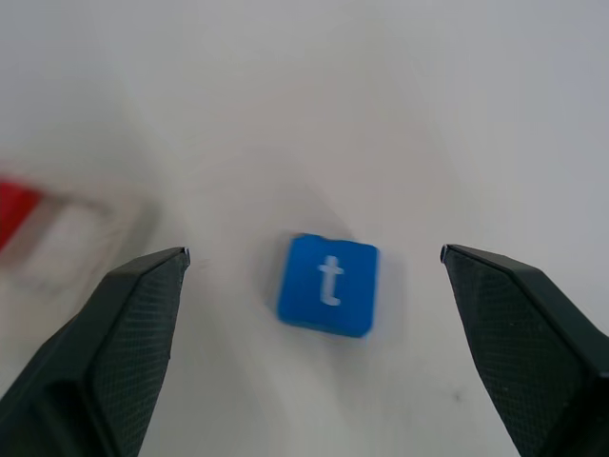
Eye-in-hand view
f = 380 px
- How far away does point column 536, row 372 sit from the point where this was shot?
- approximately 65 millimeters
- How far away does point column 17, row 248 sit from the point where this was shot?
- approximately 140 millimeters
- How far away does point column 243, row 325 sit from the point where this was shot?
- approximately 130 millimeters
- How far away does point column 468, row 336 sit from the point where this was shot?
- approximately 91 millimeters
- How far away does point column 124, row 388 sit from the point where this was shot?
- approximately 64 millimeters
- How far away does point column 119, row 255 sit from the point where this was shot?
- approximately 139 millimeters
